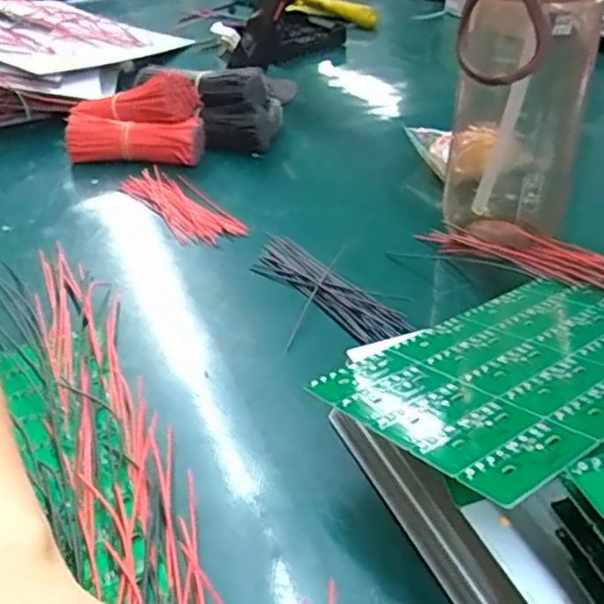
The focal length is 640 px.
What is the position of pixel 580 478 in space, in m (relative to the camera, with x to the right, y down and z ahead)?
(0.084, 0.053, 0.197)

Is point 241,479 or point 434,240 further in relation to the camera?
point 434,240

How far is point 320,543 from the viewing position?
0.27 m

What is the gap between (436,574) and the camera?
0.25 metres

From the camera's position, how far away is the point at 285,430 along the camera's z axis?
316mm

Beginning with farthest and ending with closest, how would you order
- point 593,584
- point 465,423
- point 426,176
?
point 426,176 → point 465,423 → point 593,584

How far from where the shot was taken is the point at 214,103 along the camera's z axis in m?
0.57

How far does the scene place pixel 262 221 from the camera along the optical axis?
1.575 ft

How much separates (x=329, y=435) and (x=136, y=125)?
0.36 meters

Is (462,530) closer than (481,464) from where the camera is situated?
No

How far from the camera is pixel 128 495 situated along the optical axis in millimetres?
275

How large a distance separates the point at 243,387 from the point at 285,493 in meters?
0.07

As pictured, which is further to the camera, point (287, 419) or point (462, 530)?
point (287, 419)

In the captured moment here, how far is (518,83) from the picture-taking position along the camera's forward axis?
0.35 meters

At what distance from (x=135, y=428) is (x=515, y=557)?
17.6 cm

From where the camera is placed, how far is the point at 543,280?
0.35 meters

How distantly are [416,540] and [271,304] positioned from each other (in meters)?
0.18

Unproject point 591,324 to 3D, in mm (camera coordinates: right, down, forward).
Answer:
(132, 10, 298)

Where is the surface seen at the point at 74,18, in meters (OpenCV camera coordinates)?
(-0.295, -0.367, 0.815)

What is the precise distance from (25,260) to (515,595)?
0.38 metres

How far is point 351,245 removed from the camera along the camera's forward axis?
453mm

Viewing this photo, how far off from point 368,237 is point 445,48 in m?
0.57

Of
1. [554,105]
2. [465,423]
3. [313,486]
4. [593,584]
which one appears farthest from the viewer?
[554,105]
